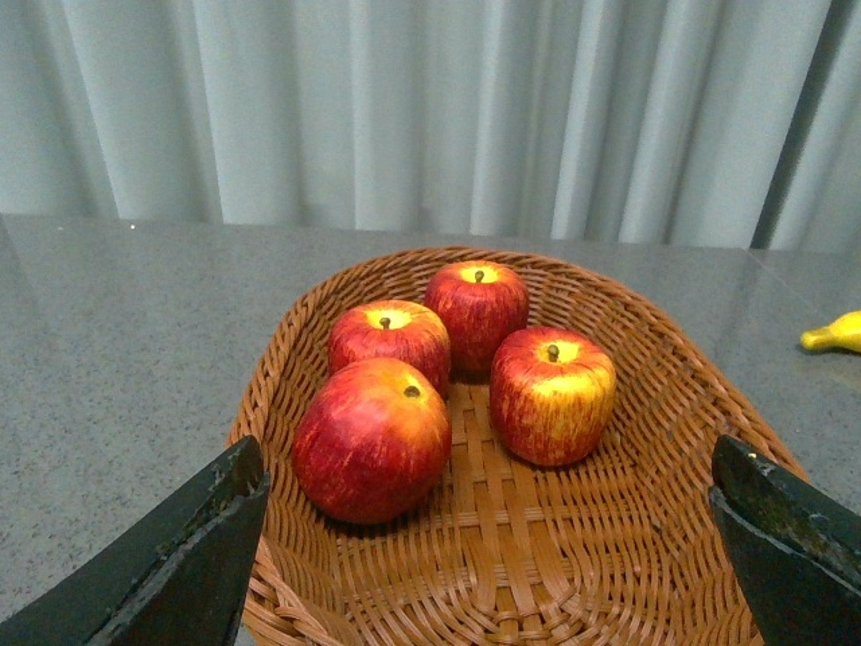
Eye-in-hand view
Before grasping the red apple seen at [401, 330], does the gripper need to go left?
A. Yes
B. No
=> A.
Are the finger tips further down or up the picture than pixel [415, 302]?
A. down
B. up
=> A.
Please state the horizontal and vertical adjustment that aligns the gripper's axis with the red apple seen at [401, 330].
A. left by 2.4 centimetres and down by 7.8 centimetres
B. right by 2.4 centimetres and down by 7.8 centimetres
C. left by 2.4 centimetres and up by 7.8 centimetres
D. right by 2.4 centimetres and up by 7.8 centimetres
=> A.
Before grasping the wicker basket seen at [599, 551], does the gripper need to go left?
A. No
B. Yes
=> A.
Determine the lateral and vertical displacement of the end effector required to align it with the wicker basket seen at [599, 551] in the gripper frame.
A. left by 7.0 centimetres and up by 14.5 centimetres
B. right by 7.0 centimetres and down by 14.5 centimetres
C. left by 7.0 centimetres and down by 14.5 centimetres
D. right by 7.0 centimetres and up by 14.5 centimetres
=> B.
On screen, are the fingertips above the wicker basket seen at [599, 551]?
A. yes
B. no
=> A.
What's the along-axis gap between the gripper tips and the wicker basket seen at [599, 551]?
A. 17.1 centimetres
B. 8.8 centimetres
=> B.
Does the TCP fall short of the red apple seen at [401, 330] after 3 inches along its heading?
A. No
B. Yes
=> B.
